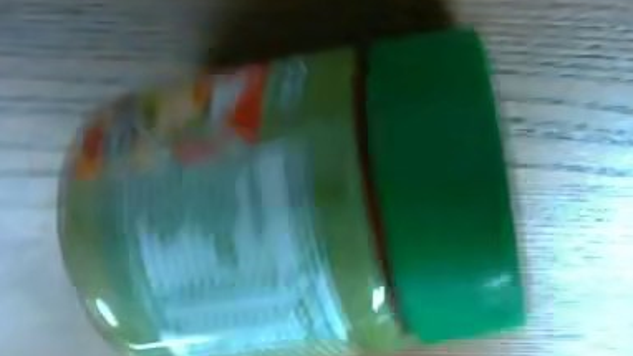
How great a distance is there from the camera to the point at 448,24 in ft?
0.42

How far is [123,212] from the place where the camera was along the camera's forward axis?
0.349 ft

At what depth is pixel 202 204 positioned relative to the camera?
4.00 inches

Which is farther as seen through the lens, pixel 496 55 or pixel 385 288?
pixel 496 55

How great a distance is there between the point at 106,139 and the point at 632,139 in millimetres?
130

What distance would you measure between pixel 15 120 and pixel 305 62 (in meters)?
0.10

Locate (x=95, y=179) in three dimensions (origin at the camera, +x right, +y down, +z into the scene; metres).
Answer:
(-0.042, 0.001, 0.111)

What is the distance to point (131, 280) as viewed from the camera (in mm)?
106

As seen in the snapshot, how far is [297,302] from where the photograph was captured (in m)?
0.10

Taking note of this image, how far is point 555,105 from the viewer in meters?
0.14

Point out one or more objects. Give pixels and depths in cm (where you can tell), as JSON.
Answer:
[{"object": "small clear jar", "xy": [222, 222]}, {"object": "green lid", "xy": [434, 187], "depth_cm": 9.0}]

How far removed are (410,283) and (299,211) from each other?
2.3 centimetres

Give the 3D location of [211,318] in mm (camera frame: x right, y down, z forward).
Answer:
(-20, 27, 105)

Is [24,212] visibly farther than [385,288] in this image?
Yes

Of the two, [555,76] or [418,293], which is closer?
[418,293]

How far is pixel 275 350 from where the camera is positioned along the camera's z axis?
0.11m

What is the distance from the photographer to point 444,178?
0.09 meters

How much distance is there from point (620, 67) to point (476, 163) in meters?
0.07
